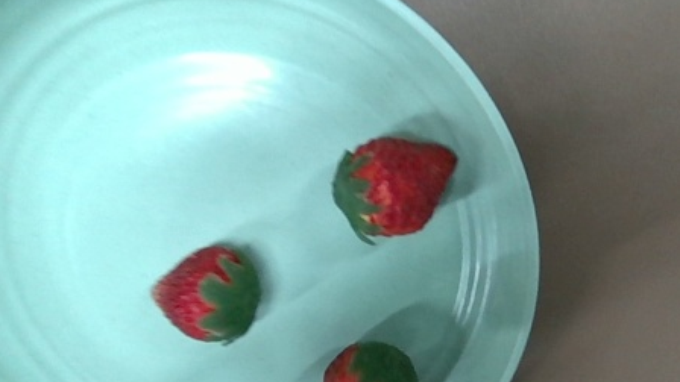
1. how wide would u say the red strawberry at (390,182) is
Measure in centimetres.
3.0 centimetres
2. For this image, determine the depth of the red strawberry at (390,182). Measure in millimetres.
163 millimetres
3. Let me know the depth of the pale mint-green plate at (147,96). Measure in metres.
0.180 metres
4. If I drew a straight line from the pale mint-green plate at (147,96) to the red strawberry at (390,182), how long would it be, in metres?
0.083 metres
